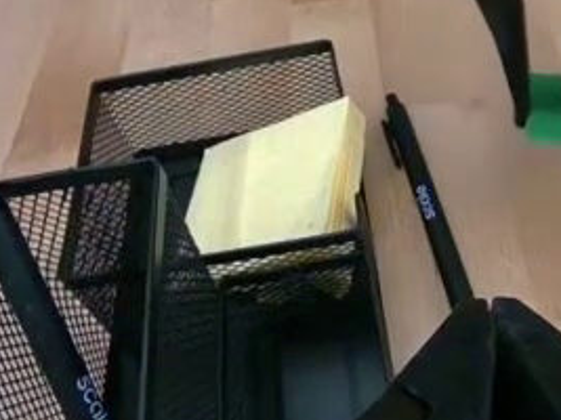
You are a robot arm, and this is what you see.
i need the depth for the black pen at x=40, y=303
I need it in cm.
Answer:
20.1 cm
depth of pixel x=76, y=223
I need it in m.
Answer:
0.211 m
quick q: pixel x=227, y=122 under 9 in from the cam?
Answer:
no
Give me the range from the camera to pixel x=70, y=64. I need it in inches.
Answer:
16.2 in
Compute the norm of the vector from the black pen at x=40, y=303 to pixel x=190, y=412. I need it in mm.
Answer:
51 mm
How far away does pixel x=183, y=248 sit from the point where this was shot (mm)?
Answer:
209 mm
